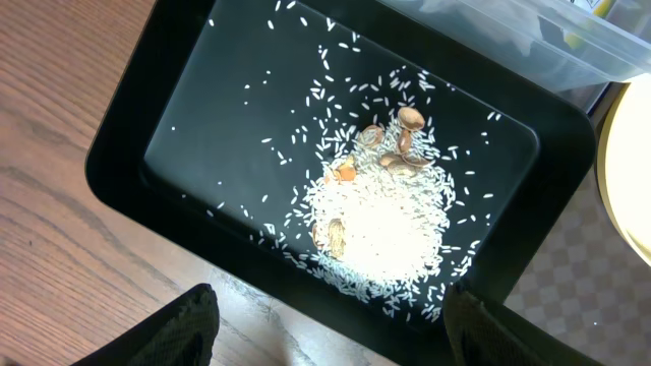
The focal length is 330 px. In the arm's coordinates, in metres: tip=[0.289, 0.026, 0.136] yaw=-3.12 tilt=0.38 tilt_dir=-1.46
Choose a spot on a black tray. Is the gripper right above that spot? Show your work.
Black tray: at (166, 156)
Going straight down, the gripper lands at: (333, 215)
Gap right in the image ≈ -0.124 m
Gap up in the image ≈ 0.042 m
Image right, in the arm's axes = (cos(yaw), sin(yaw)) = (cos(-3.12), sin(-3.12)) = (-1.000, -0.022)
Image up, in the arm's axes = (-sin(yaw), cos(yaw)) = (0.022, -1.000)
Move = gap right · image right + gap up · image up = -0.124 · (-1.000, -0.022) + 0.042 · (0.022, -1.000) = (0.125, -0.039) m
New position = tip + move = (0.289, 0.026) + (0.125, -0.039) = (0.414, -0.013) m
Distance to move = √(0.125² + (-0.039)²) = 0.131 m
Lined up (within 0.02 m)? 0.131 ≥ 0.02, so no
